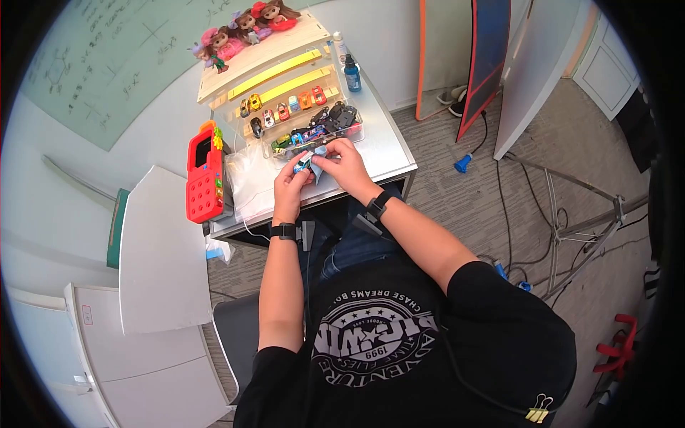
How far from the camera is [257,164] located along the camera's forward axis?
0.57m

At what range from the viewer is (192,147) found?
1.846 feet

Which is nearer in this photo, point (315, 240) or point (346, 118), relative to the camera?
point (346, 118)

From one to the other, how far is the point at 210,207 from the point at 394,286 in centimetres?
44.9

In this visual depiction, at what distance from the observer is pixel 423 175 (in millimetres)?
1191

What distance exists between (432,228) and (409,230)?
47 millimetres

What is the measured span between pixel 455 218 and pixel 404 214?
899 mm

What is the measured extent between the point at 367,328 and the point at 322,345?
7.6 centimetres

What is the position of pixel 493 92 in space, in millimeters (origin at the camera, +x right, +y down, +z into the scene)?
(1222, -885, 1136)

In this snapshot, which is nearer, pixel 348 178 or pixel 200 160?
pixel 348 178

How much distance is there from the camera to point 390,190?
643 mm

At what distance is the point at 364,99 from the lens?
23.35 inches

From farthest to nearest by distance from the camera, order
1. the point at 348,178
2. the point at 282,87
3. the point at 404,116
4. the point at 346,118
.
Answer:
the point at 404,116 → the point at 282,87 → the point at 346,118 → the point at 348,178

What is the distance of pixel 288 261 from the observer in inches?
17.17

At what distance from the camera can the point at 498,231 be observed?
3.377 ft

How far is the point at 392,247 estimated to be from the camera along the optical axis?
0.51 m

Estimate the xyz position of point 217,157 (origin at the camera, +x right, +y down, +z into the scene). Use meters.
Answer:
(-0.314, -0.145, 0.536)

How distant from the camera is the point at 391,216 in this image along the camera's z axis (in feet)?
1.39

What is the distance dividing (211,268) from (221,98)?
3.944ft

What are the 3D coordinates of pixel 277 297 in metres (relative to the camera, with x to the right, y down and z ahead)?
(-0.104, 0.168, 0.390)

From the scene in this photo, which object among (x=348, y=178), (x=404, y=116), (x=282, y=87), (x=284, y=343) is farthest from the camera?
(x=404, y=116)

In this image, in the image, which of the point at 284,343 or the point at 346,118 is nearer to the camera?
the point at 284,343

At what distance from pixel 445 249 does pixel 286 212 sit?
325mm
